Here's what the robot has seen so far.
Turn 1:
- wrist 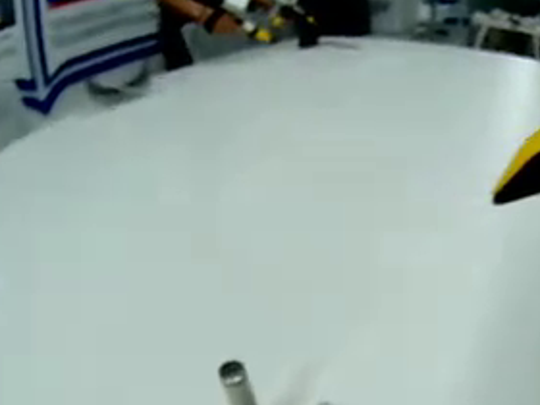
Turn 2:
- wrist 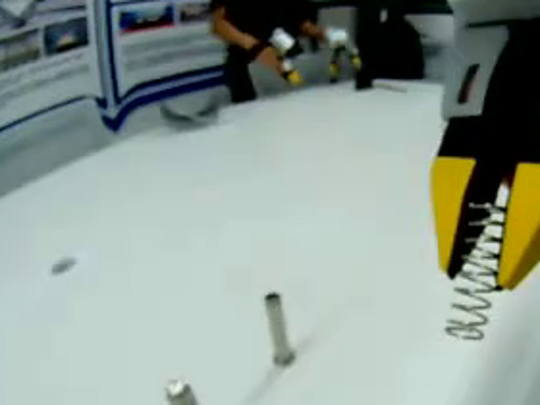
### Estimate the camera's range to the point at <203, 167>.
0.762 metres.

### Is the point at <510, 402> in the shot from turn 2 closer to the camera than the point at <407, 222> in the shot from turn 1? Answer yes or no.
Yes.

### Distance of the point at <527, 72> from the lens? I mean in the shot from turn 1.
0.993 metres.

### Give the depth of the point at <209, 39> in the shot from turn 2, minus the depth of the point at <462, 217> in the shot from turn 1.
2.226 metres.

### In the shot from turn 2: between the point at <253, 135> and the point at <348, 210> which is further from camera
The point at <253, 135>.

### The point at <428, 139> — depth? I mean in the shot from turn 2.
0.795 metres.

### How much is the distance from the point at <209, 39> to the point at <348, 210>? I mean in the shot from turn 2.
2.382 metres.

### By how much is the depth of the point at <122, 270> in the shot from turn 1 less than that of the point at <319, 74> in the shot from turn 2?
1.432 metres.

